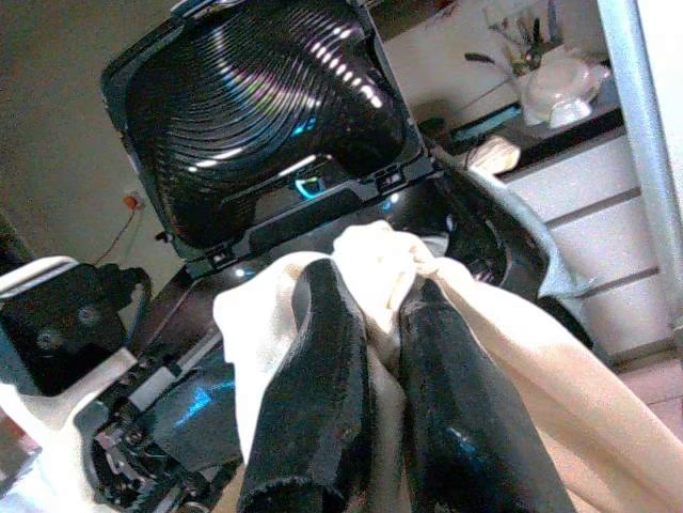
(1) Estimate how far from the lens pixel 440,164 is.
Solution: From the viewpoint of this photo, pixel 440,164 is 0.700 meters away.
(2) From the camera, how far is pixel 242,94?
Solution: Pixel 242,94 sits 0.689 meters from the camera.
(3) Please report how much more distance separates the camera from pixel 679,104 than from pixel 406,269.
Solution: The range offset of pixel 679,104 beyond pixel 406,269 is 0.162 meters.
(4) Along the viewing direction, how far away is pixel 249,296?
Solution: Pixel 249,296 lies at roughly 0.116 meters from the camera.
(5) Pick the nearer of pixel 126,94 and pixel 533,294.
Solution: Between pixel 126,94 and pixel 533,294, the lens is nearest to pixel 533,294.
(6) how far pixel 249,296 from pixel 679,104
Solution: Going straight from pixel 249,296 to pixel 679,104 covers 0.284 meters.
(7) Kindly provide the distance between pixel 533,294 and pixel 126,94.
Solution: Between pixel 533,294 and pixel 126,94, the distance is 0.734 meters.
